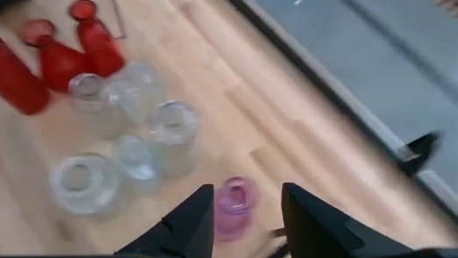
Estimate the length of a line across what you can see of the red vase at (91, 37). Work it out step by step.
True size ≈ 4.0 cm
Opposite edges: (81, 43), (108, 30)
Size in pixels = √((108 - 81)² + (43 - 30)²) = 30 px
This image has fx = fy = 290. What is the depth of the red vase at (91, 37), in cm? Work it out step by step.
Distance from the camera = focal length × true size / size in pixels = 290 × 4.0 / 30 = 38.7 cm
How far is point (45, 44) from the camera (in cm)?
35.6
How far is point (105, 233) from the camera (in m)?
0.368
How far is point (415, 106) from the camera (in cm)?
159.1
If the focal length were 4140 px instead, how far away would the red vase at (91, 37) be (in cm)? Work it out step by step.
Distance from the camera = focal length × true size / size in pixels = 4140 × 4.0 / 30 = 552.0 cm
